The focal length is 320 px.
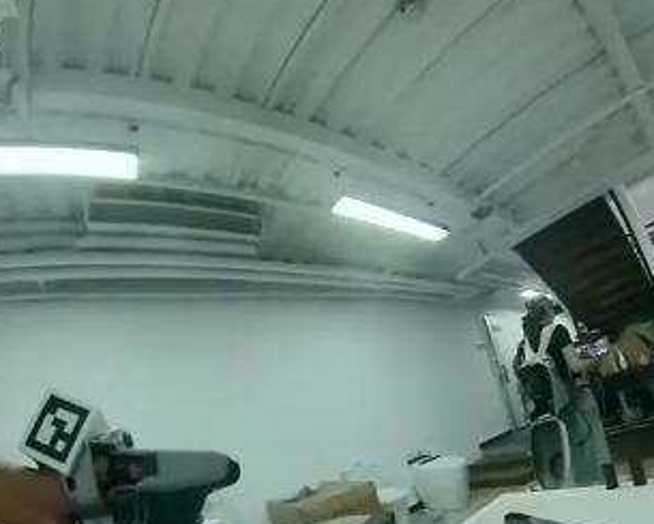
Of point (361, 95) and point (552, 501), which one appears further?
point (361, 95)

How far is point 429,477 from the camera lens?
8.590ft

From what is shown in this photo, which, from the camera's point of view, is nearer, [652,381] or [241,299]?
[652,381]

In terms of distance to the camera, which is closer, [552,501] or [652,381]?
[552,501]

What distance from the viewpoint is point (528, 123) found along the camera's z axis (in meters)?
2.24

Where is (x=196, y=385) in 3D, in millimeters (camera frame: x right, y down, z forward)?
(-1109, 928, 2612)

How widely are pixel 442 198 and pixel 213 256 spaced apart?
6.352 ft

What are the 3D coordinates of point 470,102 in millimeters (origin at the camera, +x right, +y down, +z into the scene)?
(895, -1159, 2106)

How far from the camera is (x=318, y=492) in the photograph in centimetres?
208.0

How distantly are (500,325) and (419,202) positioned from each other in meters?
3.04

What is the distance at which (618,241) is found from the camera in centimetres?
285.8

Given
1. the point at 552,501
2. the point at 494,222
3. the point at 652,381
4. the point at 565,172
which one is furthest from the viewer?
the point at 494,222

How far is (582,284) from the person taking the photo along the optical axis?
333.2cm

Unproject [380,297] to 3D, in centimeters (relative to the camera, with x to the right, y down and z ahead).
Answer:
(63.3, 41.8, 395.6)

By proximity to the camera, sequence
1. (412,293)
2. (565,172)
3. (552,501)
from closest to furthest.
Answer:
(552,501), (565,172), (412,293)

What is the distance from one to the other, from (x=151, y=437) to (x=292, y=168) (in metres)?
2.21

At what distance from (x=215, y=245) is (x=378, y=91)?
1619mm

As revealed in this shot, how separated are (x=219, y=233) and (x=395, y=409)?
96.00 inches

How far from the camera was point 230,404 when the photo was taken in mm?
2640

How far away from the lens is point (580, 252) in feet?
10.54

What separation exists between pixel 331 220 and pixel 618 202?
3101 mm

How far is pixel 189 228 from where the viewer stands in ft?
8.26

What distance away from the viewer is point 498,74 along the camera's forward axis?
1896 mm
